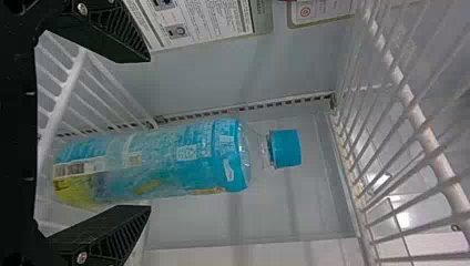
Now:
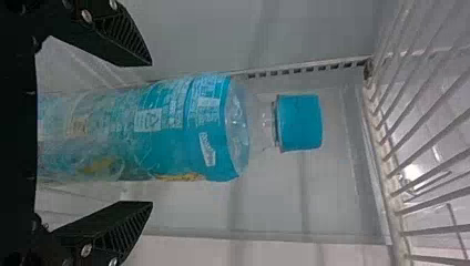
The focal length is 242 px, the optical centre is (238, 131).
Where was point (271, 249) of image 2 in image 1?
[268, 250]
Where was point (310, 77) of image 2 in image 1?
[289, 108]
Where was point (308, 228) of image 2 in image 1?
[297, 231]
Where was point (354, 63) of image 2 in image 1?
[322, 97]
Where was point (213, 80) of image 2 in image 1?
[227, 123]
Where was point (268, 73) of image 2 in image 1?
[256, 107]
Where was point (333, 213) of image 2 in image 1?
[315, 216]
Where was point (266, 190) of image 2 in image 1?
[260, 202]
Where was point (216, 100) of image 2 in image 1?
[231, 137]
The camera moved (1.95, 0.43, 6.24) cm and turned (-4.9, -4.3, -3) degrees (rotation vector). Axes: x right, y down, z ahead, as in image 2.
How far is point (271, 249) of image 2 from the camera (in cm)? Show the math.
Same point in image 1: (268, 250)
Lens distortion: small
With the camera's turn undone = (268, 250) rotated by (4.9, 4.3, 3) degrees = (280, 228)
Disparity in y = 228 - 249 = -21 px
Pixels from centre = 228 - 131 = 97 px
Depth = (focal length * move down - pixels from centre * move ahead) / disparity = (242 * 0.43 - 97 * 6.24) / (-21) = (104.06 - 605.28) / (-21) = -501.22 / (-21) = 23.9 cm
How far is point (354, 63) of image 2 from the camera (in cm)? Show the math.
Same point in image 1: (322, 97)
Lens distortion: small
With the camera's turn undone = (322, 97) rotated by (4.9, 4.3, 3) degrees = (347, 79)
Disparity in y = 79 - 63 = 16 px
Pixels from centre = 79 - 131 = -52 px
Depth = (focal length * move down - pixels from centre * move ahead) / disparity = (242 * 0.43 - (-52) * 6.24) / 16 = (104.06 - (-324.48)) / 16 = 428.54 / 16 = 26.8 cm
